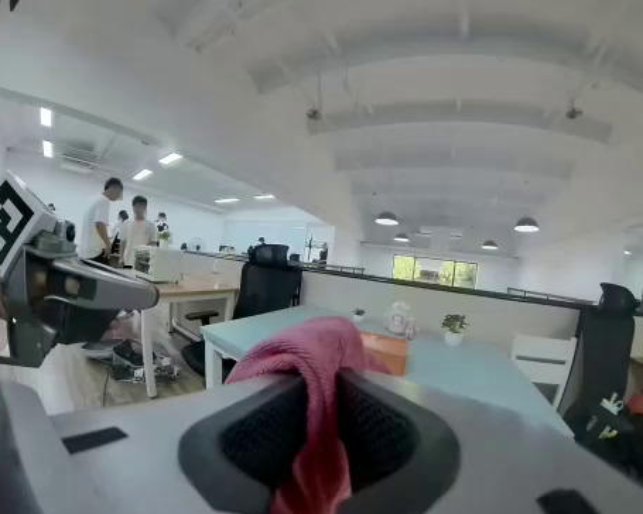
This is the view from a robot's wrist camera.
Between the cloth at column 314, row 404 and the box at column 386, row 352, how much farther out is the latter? approx. 0.50 meters
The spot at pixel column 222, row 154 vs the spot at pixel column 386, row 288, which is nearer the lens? the spot at pixel column 386, row 288
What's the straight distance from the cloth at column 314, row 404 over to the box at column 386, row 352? approx. 0.58 meters
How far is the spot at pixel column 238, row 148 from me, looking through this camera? approx. 3.01 meters
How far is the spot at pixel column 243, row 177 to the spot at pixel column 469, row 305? approx. 3.57 meters
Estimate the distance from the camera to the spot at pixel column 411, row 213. approx. 6.04 meters
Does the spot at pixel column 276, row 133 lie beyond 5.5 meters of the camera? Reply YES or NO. NO
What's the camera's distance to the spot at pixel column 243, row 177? approx. 3.37 meters
